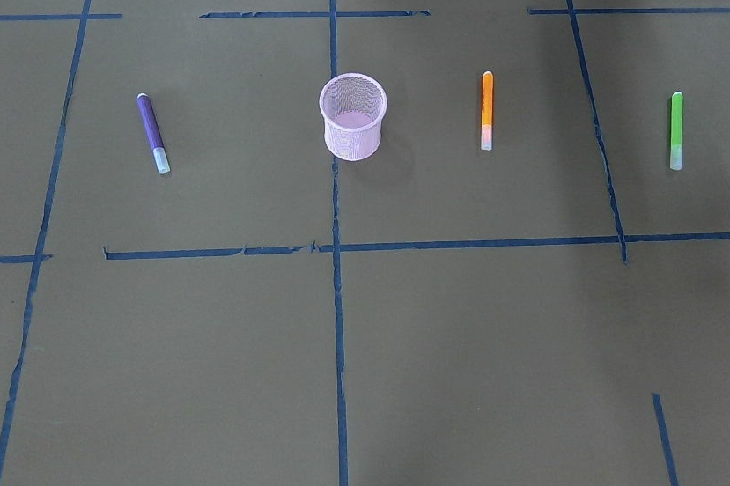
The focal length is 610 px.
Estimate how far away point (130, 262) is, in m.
0.815
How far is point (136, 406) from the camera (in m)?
0.746
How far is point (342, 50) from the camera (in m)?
0.966
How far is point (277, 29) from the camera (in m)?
0.977
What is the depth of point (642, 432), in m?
0.751
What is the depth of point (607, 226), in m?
0.867
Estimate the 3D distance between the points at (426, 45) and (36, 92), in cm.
60.2
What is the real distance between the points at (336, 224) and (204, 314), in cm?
21.0
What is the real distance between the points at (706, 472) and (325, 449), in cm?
46.4
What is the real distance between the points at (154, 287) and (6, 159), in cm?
29.8
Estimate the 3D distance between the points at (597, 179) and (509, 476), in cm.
42.4
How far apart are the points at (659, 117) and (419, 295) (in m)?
0.472
